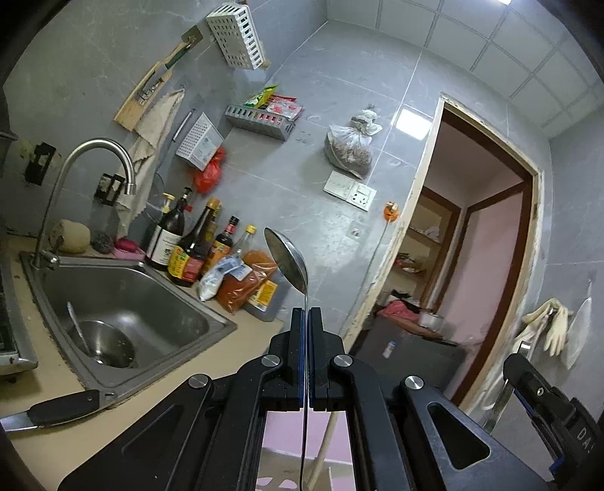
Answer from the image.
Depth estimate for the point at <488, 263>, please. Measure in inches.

48.6 in.

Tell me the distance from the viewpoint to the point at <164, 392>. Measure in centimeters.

20.9 cm.

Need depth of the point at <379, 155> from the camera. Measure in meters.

0.774 m.

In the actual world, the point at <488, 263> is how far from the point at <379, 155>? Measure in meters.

1.189 m.

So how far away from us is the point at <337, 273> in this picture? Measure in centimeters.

76.3 cm.

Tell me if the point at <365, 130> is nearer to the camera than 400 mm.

No.

